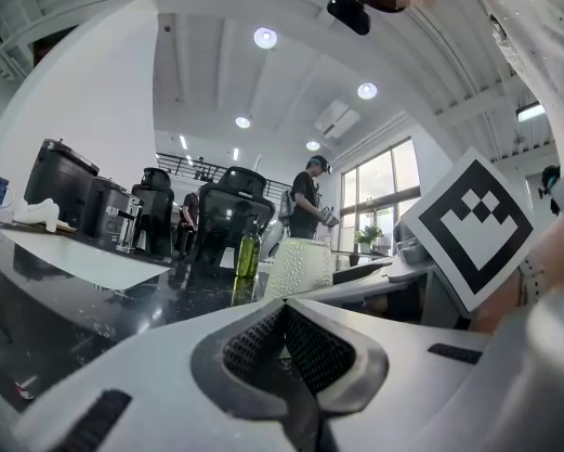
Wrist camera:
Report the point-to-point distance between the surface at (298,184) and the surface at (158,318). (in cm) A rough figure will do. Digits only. 154
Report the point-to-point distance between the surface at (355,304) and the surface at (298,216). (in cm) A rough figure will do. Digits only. 144
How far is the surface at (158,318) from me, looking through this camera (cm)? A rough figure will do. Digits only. 14
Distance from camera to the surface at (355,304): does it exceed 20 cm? nope
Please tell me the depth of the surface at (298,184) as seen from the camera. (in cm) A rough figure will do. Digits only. 157
